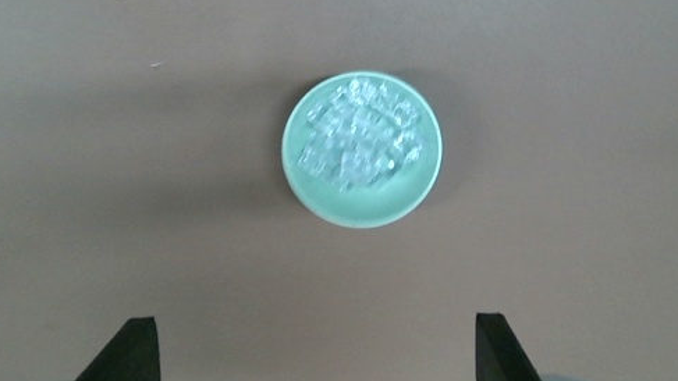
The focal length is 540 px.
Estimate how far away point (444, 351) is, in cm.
55.0
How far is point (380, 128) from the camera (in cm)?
47.6
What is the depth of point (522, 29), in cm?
48.5
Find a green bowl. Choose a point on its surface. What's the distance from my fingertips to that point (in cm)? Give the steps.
Where the fingertips would meet: pixel (317, 324), depth ≈ 16.4 cm
Green bowl: pixel (422, 188), depth ≈ 46.4 cm
Forward = object depth − fingertip depth = 46.4 − 16.4 = 30.0 cm
Right of the fingertips ≈ 7.1 cm
Down from the fingertips ≈ -0.8 cm
Distance = √(forward² + right² + down²) = √(30.0² + 7.1² + (-0.8)²) = 30.8 cm
